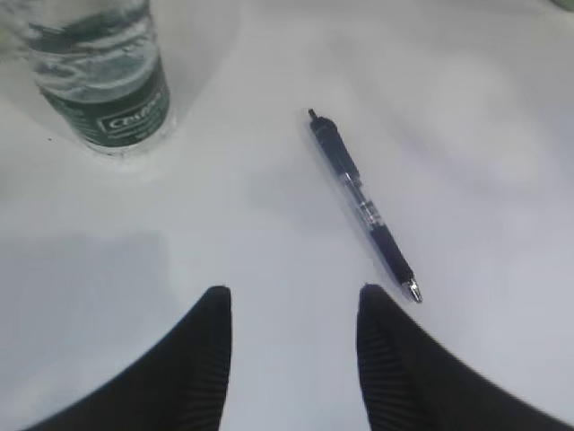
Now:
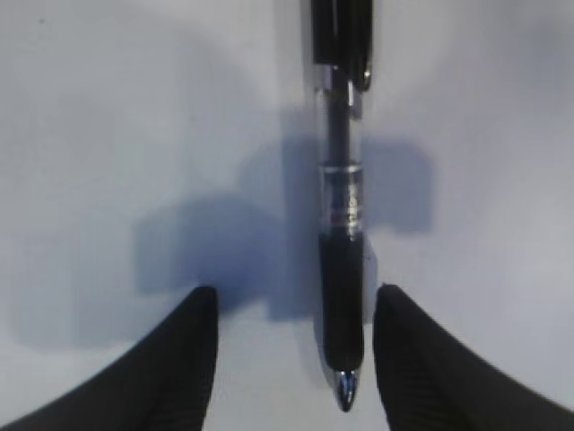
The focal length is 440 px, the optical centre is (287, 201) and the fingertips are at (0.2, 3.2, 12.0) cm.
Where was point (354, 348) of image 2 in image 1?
[406, 269]
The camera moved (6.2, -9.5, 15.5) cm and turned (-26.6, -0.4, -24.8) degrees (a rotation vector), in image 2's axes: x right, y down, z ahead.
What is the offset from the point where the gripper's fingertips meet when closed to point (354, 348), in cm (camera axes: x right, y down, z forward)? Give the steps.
Same point in image 1: (406, 269)
Lens distortion: small
With the camera's turn undone = (406, 269) rotated by (26.6, 0.4, 24.8) degrees = (415, 113)
Disparity in y = 113 - 348 = -235 px
Pixels from centre = 113 - 201 = -88 px
Depth = (focal length · move down - pixels from centre · move ahead) / disparity = (440 · (-9.5) - (-88) · 15.5) / (-235) = (-4180 - (-1364)) / (-235) = -2816 / (-235) = 12.0 cm
Right of the camera = (x - centre x) · depth / focal length = (354 - 287) · 12.0 / 440 = 1.8 cm
Down from the camera = (y - centre y) · depth / focal length = (348 - 201) · 12.0 / 440 = 4.0 cm
Offset = (right, down, depth) - fingertips = (1.8, 4.0, 12.0) - (0.2, 3.2, 12.0) = (1.6, 0.8, 0.0) cm
Between the fingers? yes
